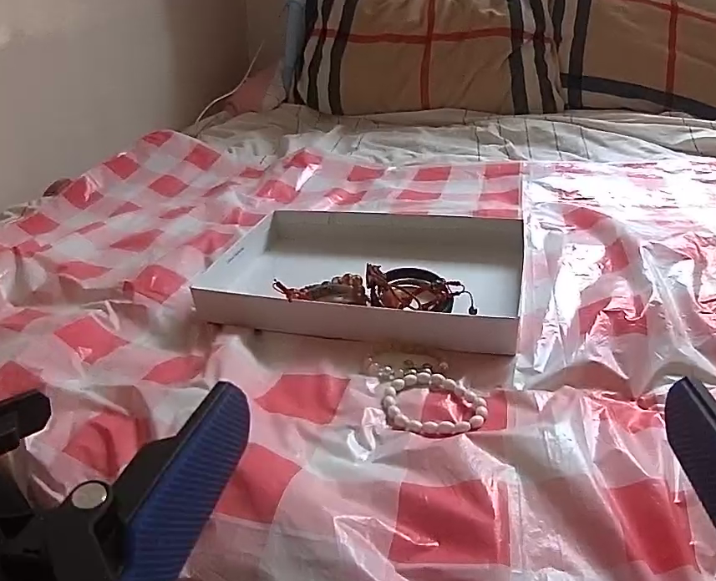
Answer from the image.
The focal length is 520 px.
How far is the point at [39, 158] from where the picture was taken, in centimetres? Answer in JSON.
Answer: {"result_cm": 83.6}
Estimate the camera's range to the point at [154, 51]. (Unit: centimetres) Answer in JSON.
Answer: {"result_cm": 107.8}
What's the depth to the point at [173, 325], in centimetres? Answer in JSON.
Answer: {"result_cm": 46.1}
